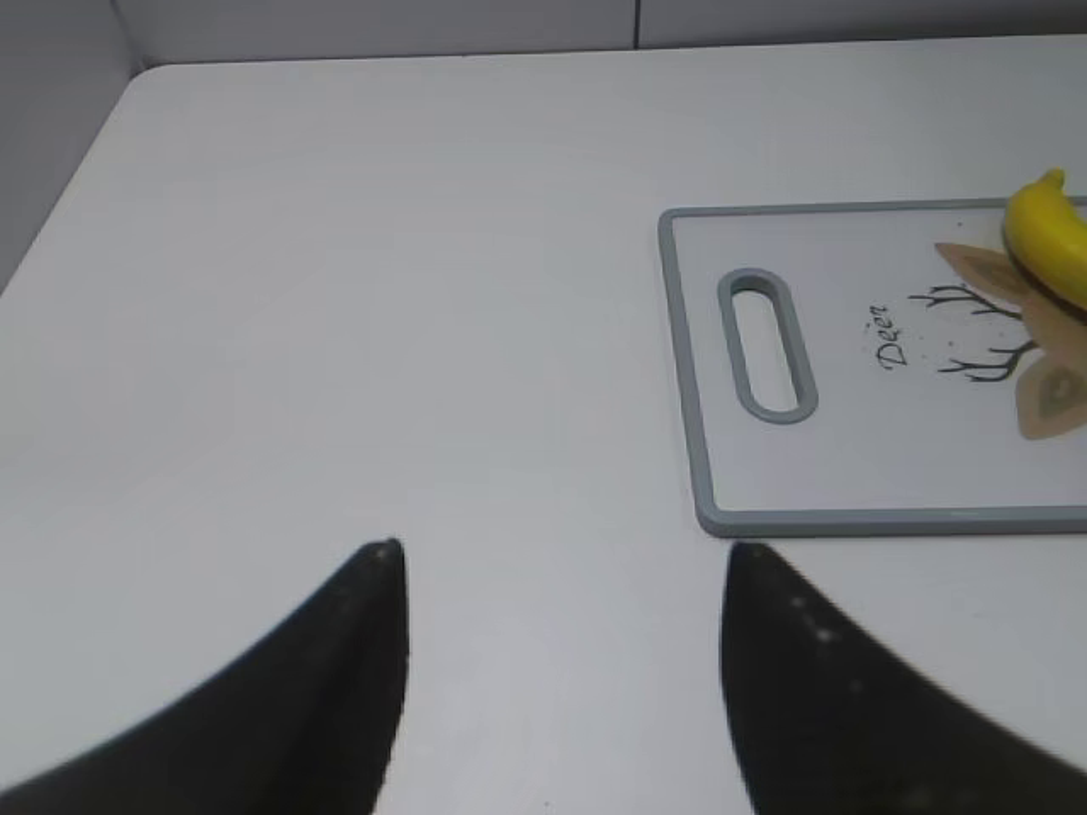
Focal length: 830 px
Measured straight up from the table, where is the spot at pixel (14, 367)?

0.0 in

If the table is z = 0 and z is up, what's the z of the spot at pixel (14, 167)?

1.5 in

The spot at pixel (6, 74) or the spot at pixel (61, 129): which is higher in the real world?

the spot at pixel (6, 74)

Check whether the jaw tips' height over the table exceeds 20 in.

no

